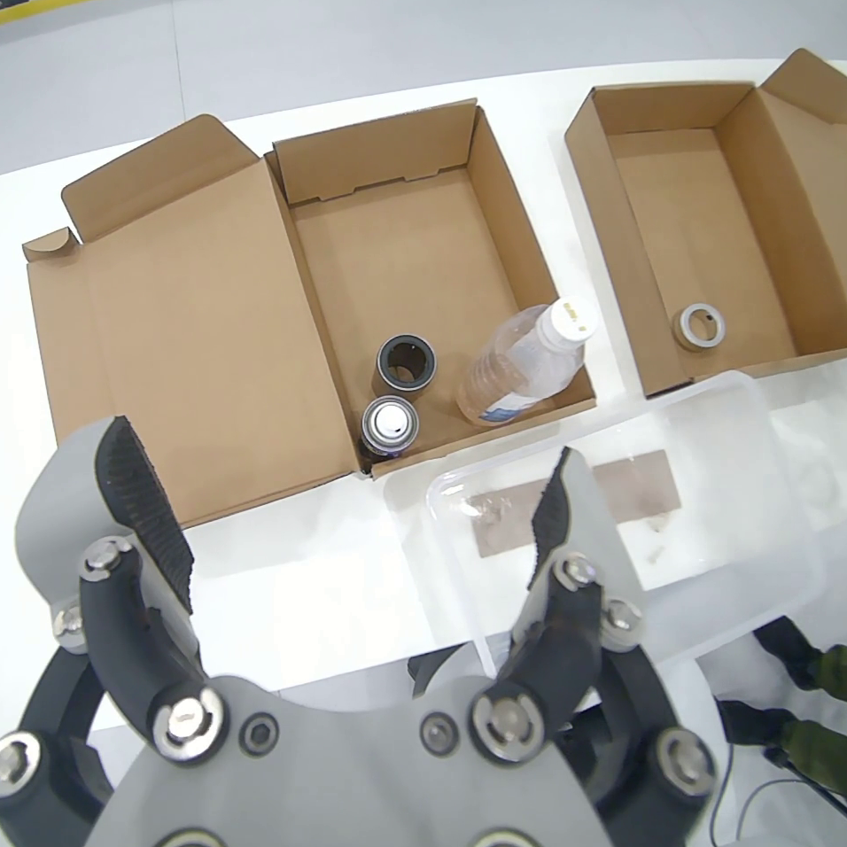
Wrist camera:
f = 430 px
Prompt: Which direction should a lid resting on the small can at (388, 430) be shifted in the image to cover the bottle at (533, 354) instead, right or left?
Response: right

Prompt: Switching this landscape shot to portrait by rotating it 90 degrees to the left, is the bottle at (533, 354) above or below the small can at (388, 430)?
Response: above

